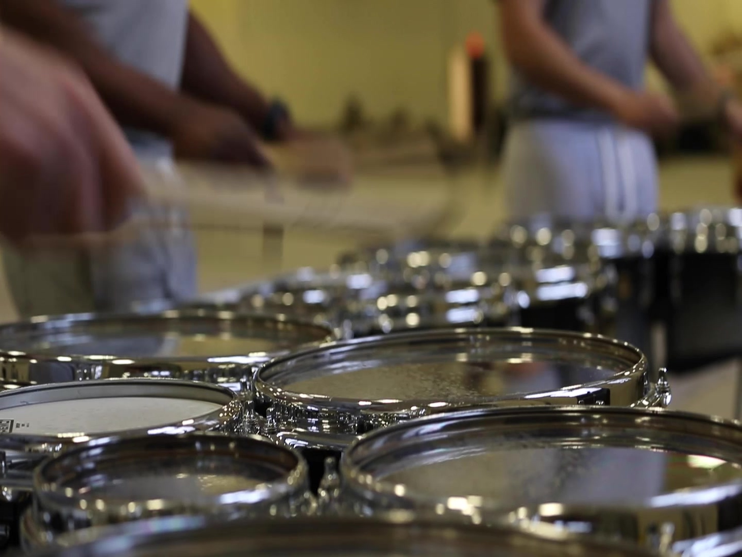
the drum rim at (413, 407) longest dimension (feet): 1.0
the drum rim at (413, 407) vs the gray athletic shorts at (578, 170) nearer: drum rim
